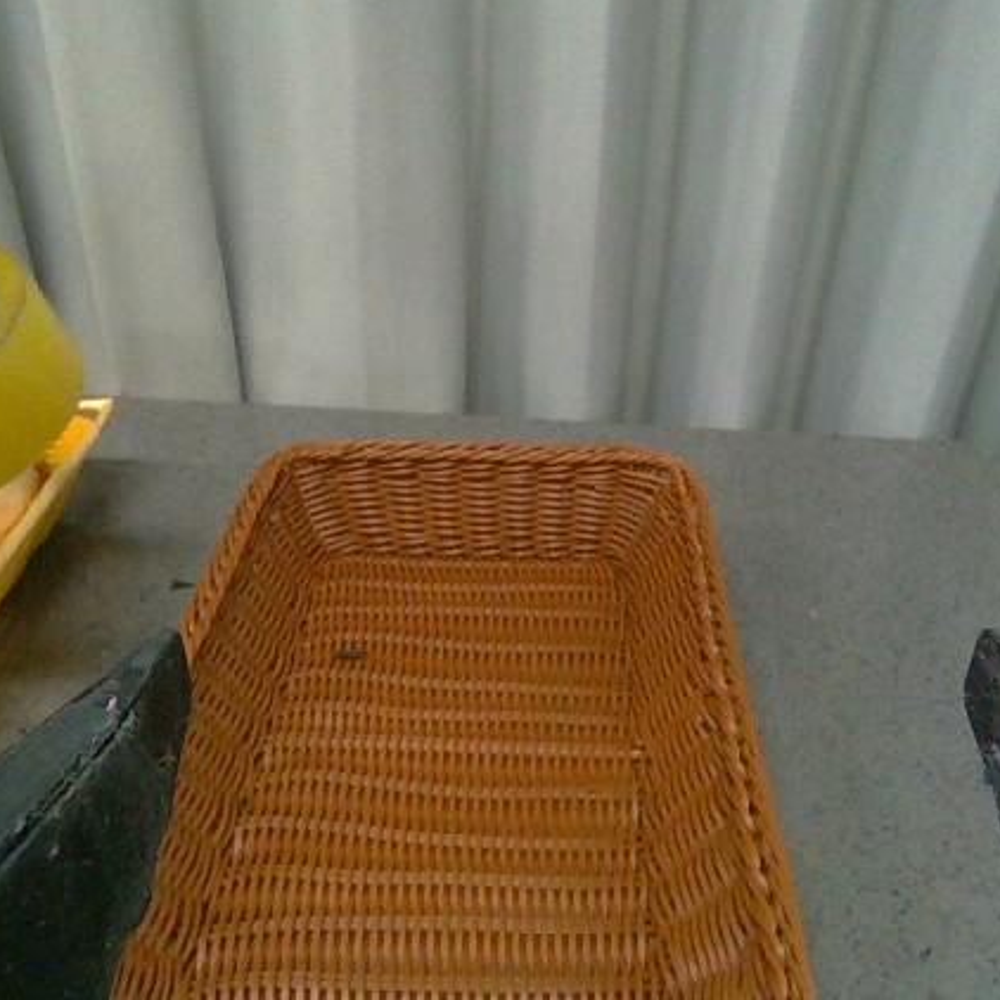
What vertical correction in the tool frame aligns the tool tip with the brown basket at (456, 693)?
Looks like 25.8 cm down.
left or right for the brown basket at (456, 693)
My answer: left.
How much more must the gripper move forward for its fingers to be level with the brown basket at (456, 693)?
Looks like 25.3 cm.
